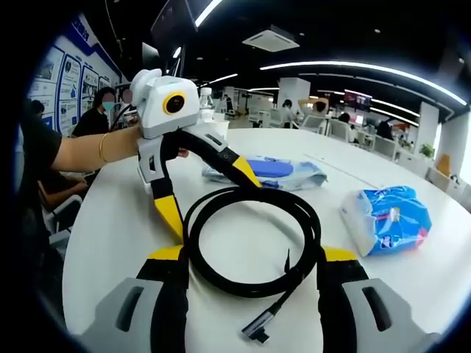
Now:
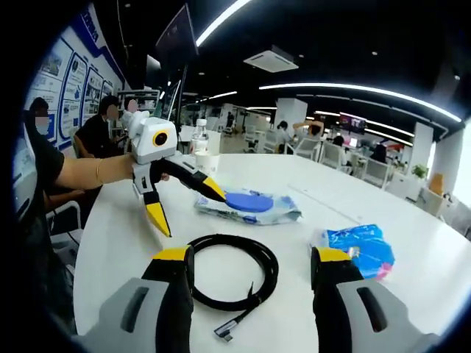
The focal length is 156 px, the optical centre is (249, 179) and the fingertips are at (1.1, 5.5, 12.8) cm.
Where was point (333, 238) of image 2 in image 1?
[374, 197]
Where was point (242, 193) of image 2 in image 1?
[256, 160]
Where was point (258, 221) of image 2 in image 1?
[280, 187]
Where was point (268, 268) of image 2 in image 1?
[308, 230]
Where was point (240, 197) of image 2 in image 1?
[255, 163]
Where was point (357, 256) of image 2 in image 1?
[397, 219]
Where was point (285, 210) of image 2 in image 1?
[308, 174]
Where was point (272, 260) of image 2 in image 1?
[313, 219]
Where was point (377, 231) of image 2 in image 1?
[412, 192]
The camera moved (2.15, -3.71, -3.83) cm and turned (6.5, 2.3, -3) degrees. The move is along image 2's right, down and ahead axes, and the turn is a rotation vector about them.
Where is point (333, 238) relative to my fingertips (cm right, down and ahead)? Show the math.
In image 1: (374, 197)
Lens distortion: too large to triangulate
Estimated depth ≈ 18.2 cm
Right of the camera ≈ 11.6 cm
Down from the camera ≈ 8.2 cm
Offset = (right, down, depth) − fingertips = (11.6, 8.2, 18.2) − (1.1, 5.5, 12.8) = (10.5, 2.7, 5.4) cm
Would the fingertips close on that exact spot? no
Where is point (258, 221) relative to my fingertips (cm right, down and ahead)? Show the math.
In image 1: (280, 187)
Lens distortion: small
Corrected for the turn = (280, 187) rotated by (-6.5, -2.3, 3) degrees = (273, 206)
Shift in x = 273 − 258 = 15 px
Pixels from centre = 273 − 249 = 24 px
Depth = (focal length × move right − pixels from centre × move ahead) ÷ shift = (156 × 2.15 − 24 × (-3.83)) ÷ 15 = (335.4 − (-91.92)) ÷ 15 = 427.32 ÷ 15 = 28.5 cm
Right of the camera ≈ 1.8 cm
Down from the camera ≈ 8.0 cm
Offset = (right, down, depth) − fingertips = (1.8, 8.0, 28.5) − (1.1, 5.5, 12.8) = (0.7, 2.5, 15.7) cm
Would the fingertips close on that exact spot? no
